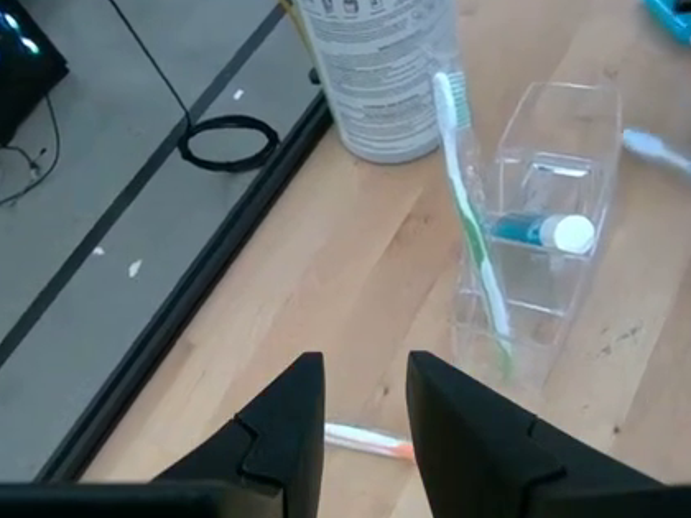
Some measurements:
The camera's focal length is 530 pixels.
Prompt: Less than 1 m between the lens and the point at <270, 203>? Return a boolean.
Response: True

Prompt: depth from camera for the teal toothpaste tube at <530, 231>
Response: 0.335 m.

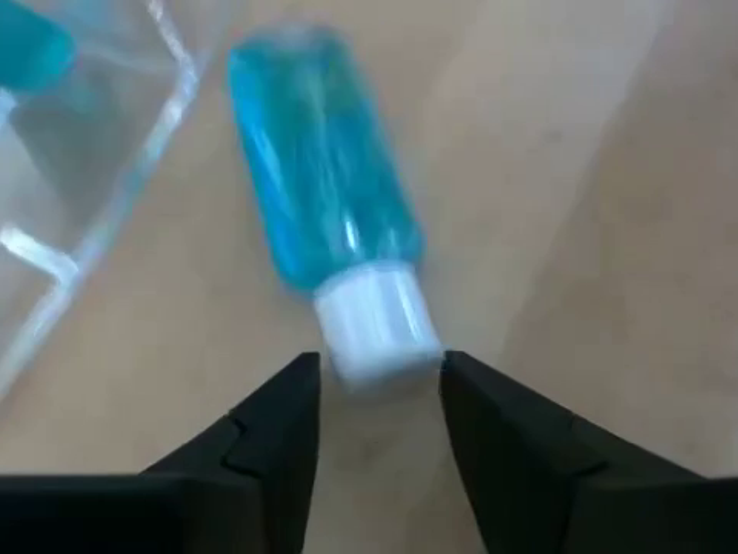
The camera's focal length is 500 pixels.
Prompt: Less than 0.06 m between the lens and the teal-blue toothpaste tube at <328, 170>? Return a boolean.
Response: False

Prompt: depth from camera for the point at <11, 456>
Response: 0.105 m.

